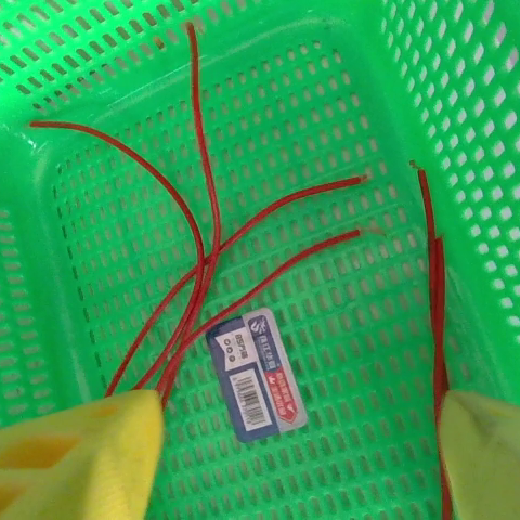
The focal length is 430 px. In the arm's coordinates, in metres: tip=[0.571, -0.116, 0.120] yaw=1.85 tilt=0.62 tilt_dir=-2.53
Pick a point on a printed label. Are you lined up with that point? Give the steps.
Printed label: pixel (258, 371)
Going straight down, the gripper lands at: (349, 361)
Error right in the image ≈ -0.041 m
Error up in the image ≈ -0.006 m
Image right, in the arm's axes = (cos(yaw), sin(yaw)) = (cos(1.85), sin(1.85)) = (-0.276, 0.961)
Image up, in the arm's axes = (-sin(yaw), cos(yaw)) = (-0.961, -0.276)
Move = error right · image right + error up · image up = -0.041 · (-0.276, 0.961) + (-0.006) · (-0.961, -0.276) = (0.017, -0.038) m
Target = tip + move = (0.571, -0.116) + (0.017, -0.038) = (0.588, -0.154) m
Length of the move = √(0.017² + (-0.038)²) = 0.042 m
Lined up (within 0.02 m)? 0.042 ≥ 0.02, so no
